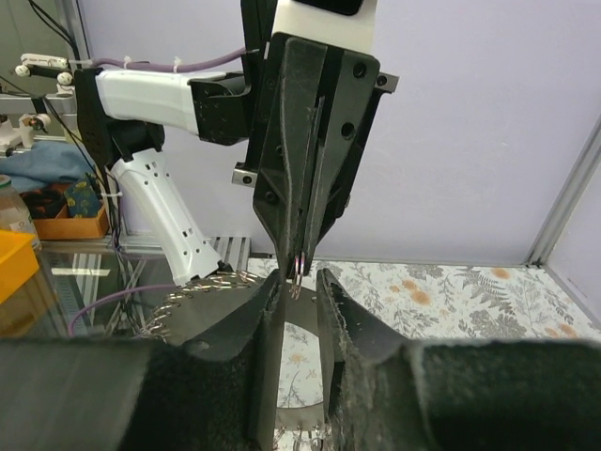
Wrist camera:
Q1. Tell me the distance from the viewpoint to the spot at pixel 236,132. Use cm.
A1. 33.0 centimetres.

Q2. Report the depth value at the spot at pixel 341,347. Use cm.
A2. 7.3 centimetres.

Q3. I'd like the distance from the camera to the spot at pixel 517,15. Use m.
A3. 0.638 metres.

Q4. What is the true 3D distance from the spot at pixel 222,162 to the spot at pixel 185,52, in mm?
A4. 219 millimetres.

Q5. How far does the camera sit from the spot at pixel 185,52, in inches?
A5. 25.5 inches.

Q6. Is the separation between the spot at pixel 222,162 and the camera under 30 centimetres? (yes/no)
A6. No.

